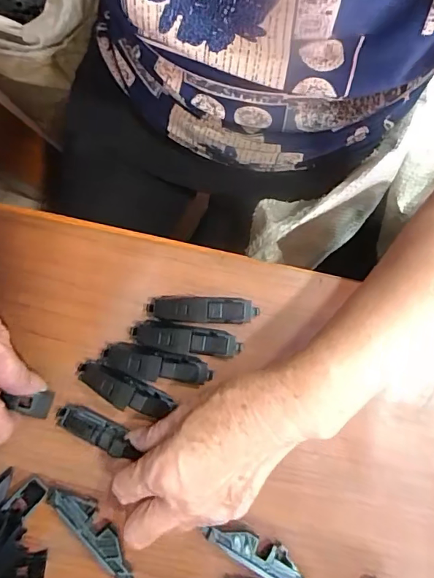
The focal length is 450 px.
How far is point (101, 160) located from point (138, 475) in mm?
349

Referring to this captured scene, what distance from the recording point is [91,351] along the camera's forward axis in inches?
14.06

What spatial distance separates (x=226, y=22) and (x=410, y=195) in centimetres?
30.7

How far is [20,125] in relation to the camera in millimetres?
680

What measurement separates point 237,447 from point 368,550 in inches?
5.66

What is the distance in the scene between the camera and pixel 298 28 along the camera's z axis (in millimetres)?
224

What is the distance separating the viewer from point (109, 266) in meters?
0.360

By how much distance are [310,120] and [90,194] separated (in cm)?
27.5

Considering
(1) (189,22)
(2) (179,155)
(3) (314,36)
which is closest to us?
(3) (314,36)

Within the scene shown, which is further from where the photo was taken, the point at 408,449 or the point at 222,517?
the point at 408,449

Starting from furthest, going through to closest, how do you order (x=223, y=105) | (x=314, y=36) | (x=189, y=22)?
(x=223, y=105), (x=189, y=22), (x=314, y=36)

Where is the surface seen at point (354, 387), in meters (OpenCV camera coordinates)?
(0.084, 0.058, 0.276)

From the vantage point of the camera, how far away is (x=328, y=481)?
0.343 m

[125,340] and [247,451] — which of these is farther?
[125,340]

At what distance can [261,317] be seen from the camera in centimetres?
34.7

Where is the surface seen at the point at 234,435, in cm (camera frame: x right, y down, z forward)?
(1.1, 8.5, 27.9)

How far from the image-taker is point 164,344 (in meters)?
0.330

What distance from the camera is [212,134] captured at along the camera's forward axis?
1.270ft

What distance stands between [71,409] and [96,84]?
0.347 meters

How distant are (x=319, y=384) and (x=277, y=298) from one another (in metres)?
0.094

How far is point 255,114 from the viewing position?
1.090 ft

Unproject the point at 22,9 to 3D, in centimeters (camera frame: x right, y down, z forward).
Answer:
(-29.5, -42.5, 64.1)

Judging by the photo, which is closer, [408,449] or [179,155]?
[408,449]
